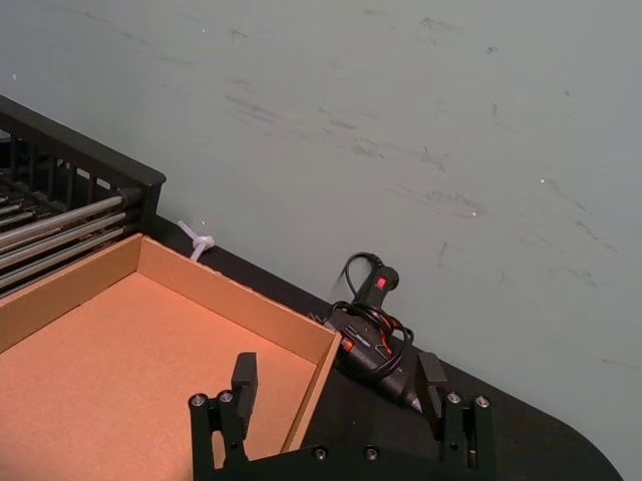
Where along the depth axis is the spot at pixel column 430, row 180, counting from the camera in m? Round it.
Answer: About 0.37 m
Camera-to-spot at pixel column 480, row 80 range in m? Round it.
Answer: About 0.33 m
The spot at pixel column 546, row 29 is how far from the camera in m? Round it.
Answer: About 0.31 m
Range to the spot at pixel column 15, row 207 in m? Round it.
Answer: About 0.36 m
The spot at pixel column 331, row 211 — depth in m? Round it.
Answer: About 0.41 m
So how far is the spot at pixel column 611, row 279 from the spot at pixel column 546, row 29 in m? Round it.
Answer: About 0.22 m
